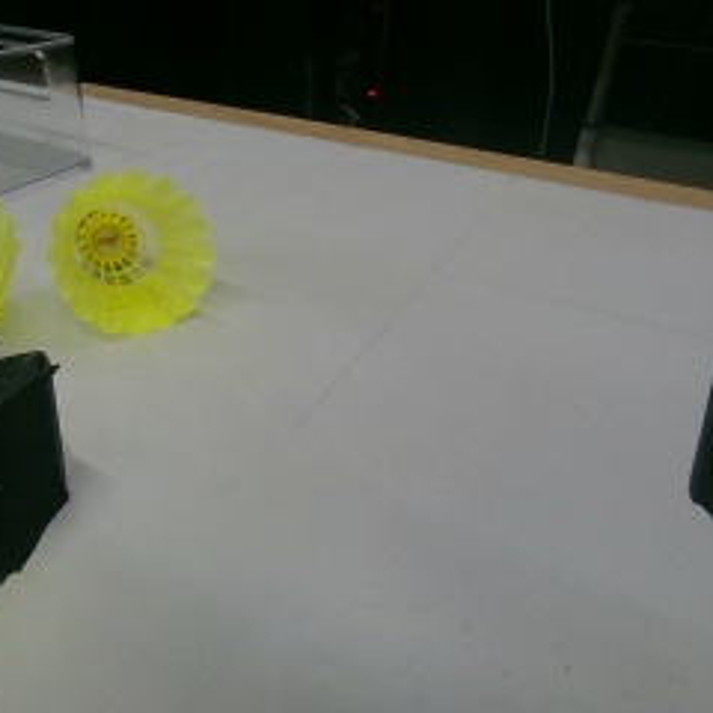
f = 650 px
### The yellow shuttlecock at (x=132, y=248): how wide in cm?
6.2 cm

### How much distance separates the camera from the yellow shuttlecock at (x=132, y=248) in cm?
26.6 cm

